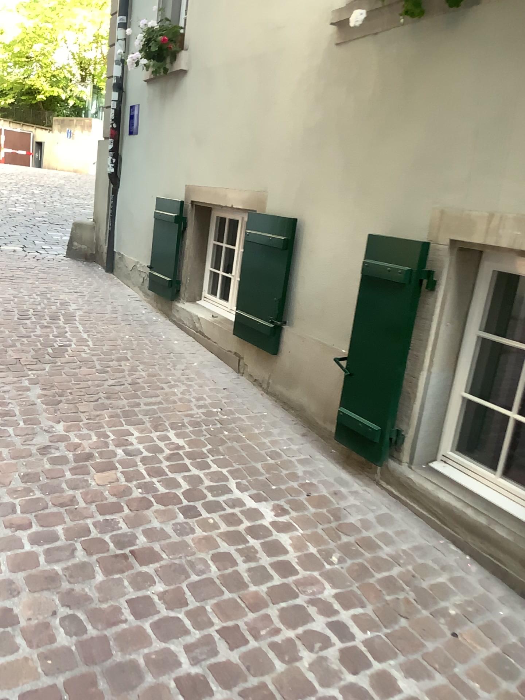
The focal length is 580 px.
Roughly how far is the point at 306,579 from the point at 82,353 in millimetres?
2405

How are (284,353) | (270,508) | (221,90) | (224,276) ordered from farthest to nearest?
(224,276), (221,90), (284,353), (270,508)

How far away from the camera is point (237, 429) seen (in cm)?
314

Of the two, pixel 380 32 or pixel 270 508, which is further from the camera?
pixel 380 32

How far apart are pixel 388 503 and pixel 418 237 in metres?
1.21

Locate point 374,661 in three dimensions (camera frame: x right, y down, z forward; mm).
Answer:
(335, 945, 1723)

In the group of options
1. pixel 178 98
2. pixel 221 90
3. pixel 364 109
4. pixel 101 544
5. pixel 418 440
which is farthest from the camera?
pixel 178 98

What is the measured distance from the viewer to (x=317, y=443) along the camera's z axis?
3119 mm

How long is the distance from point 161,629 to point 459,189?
77.4 inches

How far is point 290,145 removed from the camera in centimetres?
350

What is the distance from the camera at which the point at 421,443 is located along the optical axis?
8.83 feet

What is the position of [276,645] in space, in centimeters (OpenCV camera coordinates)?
(4, 90, 172)

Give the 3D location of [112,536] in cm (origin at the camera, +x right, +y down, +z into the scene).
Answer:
(-53, 69, 207)

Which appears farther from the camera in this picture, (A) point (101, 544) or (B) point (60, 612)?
(A) point (101, 544)

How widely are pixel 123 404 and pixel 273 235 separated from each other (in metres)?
1.32

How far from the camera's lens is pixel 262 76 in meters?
3.75

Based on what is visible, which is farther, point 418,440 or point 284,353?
point 284,353

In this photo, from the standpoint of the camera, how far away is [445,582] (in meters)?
2.14

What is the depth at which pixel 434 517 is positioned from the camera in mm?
2471

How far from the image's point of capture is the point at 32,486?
7.49 ft

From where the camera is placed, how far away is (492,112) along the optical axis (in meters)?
2.23

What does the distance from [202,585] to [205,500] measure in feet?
1.72

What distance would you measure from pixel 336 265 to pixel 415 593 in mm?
1689
